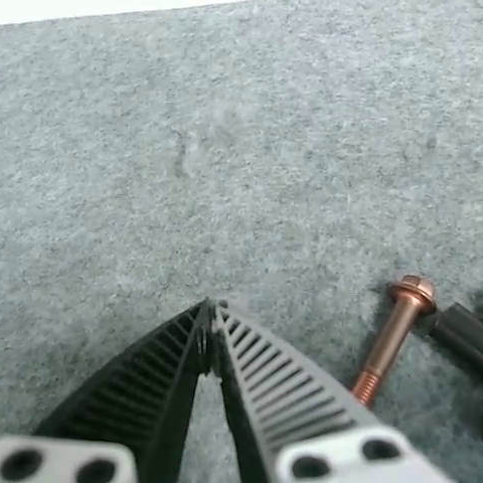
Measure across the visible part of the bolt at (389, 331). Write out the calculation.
True span ~ 5.0 cm
Opposite edges: (357, 378), (425, 279)
Span in pixels = sqrt((425 - 357)**2 + (378 - 279)**2) = 120 px
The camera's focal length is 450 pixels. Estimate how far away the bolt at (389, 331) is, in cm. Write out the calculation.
Depth = focal length * true span / span in pixels = 450 * 5.0 / 120 = 18.8 cm
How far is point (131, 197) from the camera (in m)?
0.264
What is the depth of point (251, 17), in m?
0.375
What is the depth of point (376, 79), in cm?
30.2
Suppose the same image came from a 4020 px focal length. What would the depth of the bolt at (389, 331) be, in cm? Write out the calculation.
Depth = focal length * true span / span in pixels = 4020 * 5.0 / 120 = 167.5 cm
